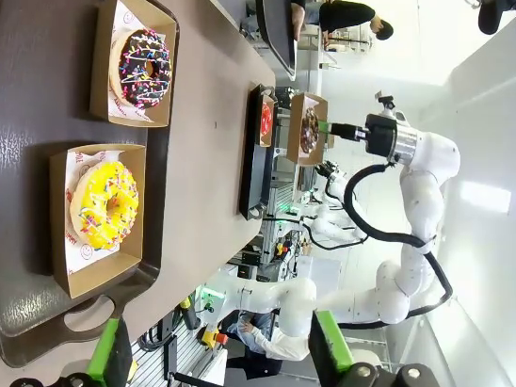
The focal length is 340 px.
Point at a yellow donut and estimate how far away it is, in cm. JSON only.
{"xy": [104, 202], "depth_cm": 32.9}
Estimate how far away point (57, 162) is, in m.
0.284
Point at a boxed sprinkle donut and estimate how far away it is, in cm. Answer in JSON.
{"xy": [132, 79], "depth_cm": 33.9}
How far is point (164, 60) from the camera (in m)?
0.380
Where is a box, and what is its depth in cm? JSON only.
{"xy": [77, 282], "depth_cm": 33.0}
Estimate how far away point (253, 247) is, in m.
2.754
